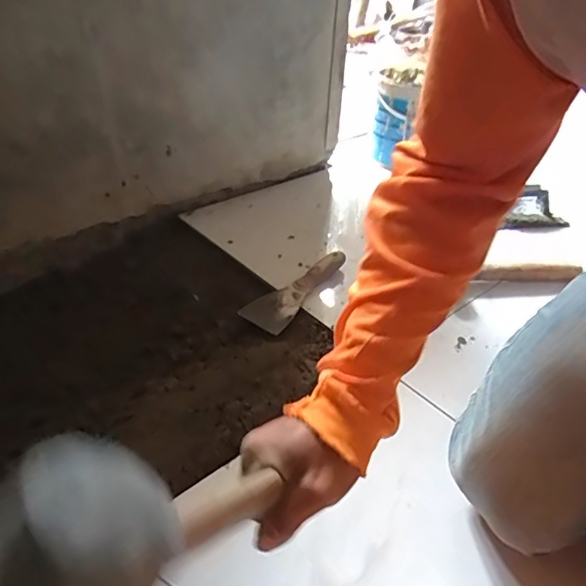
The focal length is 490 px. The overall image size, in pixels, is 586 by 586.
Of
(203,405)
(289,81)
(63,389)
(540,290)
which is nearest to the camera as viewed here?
(203,405)

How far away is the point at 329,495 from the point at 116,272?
2.170ft

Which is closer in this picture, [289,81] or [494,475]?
[494,475]

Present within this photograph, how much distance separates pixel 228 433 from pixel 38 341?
358 mm

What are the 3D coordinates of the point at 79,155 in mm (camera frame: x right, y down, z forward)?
(-331, -213, 761)

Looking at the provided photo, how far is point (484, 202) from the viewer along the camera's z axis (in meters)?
0.35

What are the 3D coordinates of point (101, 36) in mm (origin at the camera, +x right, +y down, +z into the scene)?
(-263, -352, 675)

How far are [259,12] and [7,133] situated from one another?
1.510ft

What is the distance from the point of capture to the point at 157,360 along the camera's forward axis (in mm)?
655

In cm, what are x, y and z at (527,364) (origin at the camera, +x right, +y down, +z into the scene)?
(20.4, 6.2, 42.9)

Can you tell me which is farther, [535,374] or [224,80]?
[224,80]

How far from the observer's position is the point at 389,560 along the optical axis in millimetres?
436

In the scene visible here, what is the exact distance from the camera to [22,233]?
771 mm

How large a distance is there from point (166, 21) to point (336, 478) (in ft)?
2.34

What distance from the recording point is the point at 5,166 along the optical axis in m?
0.70

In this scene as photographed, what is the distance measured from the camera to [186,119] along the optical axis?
32.99 inches

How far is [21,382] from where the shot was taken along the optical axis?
25.25 inches

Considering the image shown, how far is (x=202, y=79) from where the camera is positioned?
825mm

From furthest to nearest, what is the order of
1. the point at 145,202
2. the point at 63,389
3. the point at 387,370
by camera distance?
the point at 145,202 > the point at 63,389 > the point at 387,370

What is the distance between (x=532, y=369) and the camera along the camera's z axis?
421mm

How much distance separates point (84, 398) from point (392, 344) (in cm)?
42.6

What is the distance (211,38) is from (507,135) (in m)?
0.64

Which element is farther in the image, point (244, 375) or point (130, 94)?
point (130, 94)
